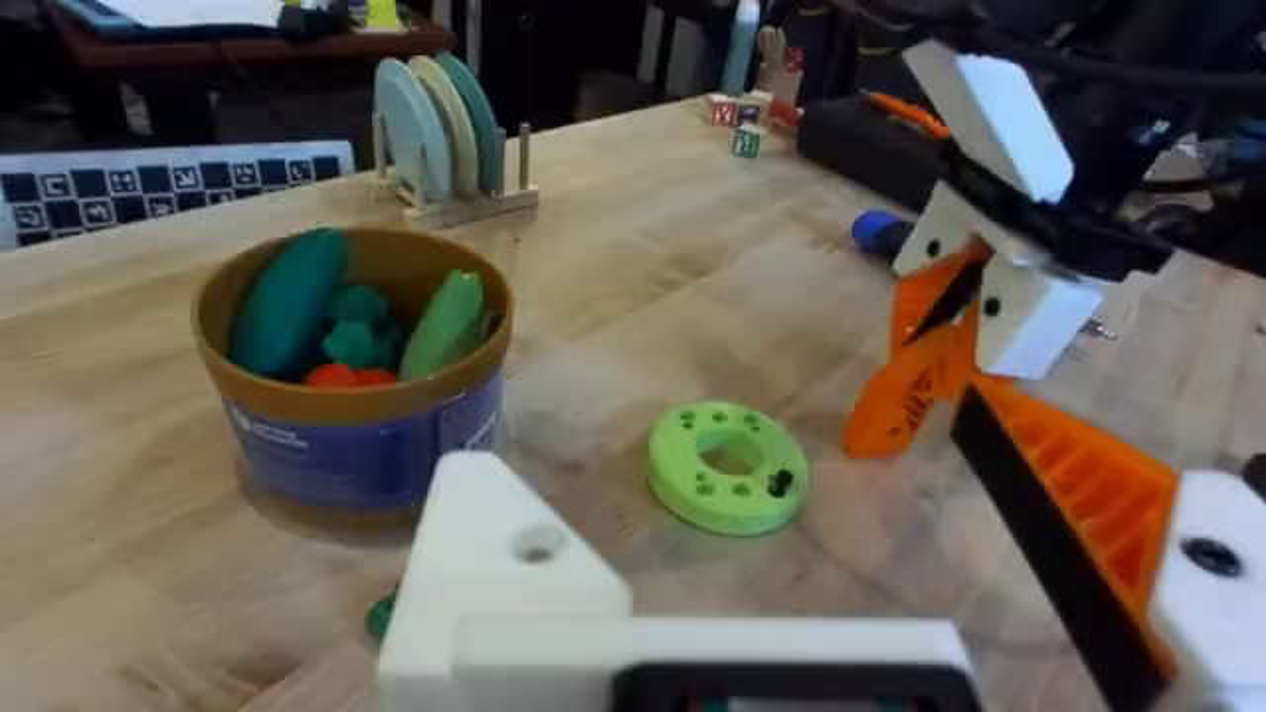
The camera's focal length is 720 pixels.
### In this picture, how far from the camera is the bucket, in cm?
28.9 centimeters

### the green disc at (x=726, y=457) broader than 20 centimeters
(Y/N)
N

### what depth is the green disc at (x=726, y=457) at
Give it in cm.
41.2 centimeters

